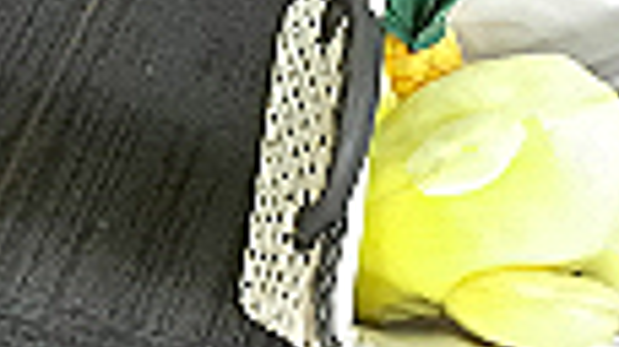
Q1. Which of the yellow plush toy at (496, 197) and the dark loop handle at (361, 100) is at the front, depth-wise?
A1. The dark loop handle

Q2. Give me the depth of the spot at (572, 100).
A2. 0.292 metres

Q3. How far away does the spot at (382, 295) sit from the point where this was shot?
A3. 0.310 metres

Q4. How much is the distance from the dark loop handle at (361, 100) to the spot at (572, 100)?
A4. 0.156 metres

